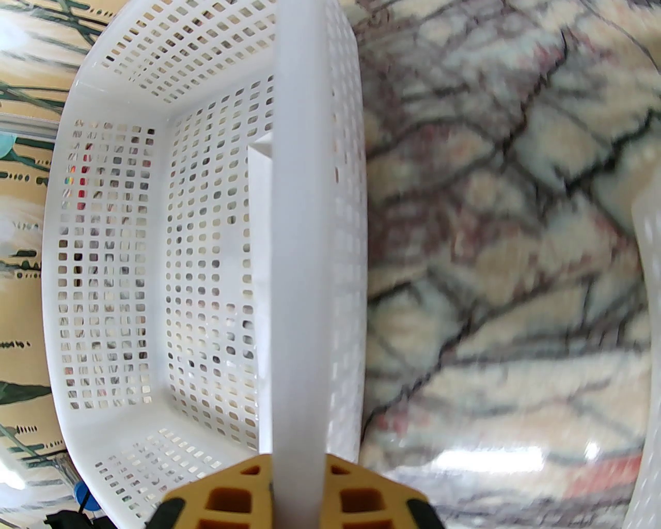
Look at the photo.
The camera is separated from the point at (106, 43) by 18.1 cm.
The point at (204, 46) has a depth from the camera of 19.2 cm.
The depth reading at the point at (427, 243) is 15.6 cm.
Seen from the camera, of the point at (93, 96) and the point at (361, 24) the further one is the point at (93, 96).
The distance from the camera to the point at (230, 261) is 23.0 cm.
